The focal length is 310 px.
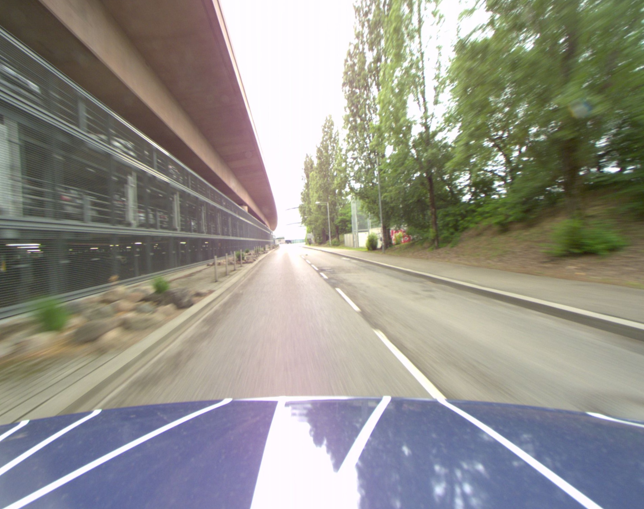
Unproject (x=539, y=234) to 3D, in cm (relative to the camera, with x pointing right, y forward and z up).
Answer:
(978, 1566, 96)

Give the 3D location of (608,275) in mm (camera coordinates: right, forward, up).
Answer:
(8075, 10082, -576)

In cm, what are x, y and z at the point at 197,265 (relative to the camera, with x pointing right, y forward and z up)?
(-769, 1799, -66)

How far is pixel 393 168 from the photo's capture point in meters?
22.7

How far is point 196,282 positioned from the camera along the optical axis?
11.7 m

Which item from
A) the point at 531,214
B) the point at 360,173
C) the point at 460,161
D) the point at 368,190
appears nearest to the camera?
the point at 460,161

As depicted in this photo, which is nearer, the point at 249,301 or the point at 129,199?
the point at 249,301

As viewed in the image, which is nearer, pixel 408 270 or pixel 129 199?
pixel 129 199

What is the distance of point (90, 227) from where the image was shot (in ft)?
27.0

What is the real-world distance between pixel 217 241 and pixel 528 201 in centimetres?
2012

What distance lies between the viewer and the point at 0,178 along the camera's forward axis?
5240mm

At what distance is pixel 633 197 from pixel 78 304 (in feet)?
63.8

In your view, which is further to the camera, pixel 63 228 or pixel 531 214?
pixel 531 214

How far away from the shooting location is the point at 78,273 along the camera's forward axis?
7.41m

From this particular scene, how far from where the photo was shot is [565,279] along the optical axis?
33.9 feet

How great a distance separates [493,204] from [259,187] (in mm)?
37112

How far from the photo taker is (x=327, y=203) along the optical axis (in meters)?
59.7

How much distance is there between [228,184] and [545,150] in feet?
92.8

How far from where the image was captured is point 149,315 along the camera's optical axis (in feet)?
20.1

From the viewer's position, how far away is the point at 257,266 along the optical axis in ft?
59.5

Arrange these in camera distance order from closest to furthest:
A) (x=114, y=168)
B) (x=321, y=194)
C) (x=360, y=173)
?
(x=114, y=168) → (x=360, y=173) → (x=321, y=194)

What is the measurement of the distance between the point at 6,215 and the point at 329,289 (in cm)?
854

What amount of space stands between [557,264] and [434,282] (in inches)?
188
